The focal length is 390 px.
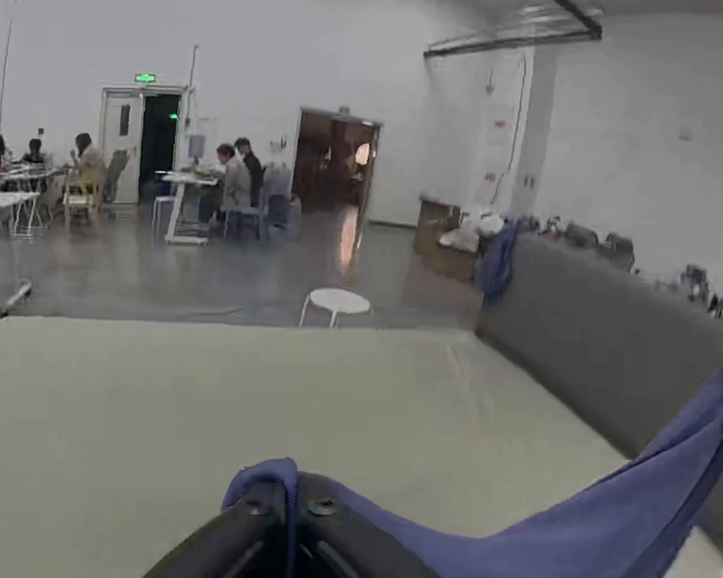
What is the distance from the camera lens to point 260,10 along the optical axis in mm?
5600

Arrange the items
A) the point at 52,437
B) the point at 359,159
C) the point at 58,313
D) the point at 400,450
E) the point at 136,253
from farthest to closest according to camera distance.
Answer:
the point at 359,159, the point at 136,253, the point at 58,313, the point at 400,450, the point at 52,437

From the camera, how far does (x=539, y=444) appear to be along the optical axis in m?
1.035

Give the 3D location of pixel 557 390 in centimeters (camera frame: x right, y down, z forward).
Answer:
(74.8, 36.2, 132.9)

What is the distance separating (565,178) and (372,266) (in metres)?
5.118

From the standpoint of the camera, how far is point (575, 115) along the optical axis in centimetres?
682.6

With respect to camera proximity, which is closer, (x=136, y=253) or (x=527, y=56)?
(x=136, y=253)

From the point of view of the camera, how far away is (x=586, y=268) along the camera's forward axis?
1.261 m

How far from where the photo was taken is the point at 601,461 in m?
0.990

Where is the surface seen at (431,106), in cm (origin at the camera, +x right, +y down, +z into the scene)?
(156.4, -376.4, 753.7)

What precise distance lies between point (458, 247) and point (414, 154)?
142.29 inches

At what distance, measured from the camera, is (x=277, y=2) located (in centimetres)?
565.3

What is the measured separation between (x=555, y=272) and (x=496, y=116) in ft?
25.328

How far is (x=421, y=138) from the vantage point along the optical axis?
7.703 meters

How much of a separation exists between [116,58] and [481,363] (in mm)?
6994

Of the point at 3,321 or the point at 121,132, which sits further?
the point at 121,132

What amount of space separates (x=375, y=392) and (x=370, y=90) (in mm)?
7129

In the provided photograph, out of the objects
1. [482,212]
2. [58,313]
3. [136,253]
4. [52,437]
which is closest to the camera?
[52,437]

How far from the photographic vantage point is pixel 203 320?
2.434 m

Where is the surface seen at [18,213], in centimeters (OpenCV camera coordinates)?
(-417.2, -102.9, 346.1)

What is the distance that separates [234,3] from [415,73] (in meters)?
3.732

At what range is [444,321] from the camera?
3483 mm

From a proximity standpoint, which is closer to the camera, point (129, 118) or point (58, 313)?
point (58, 313)
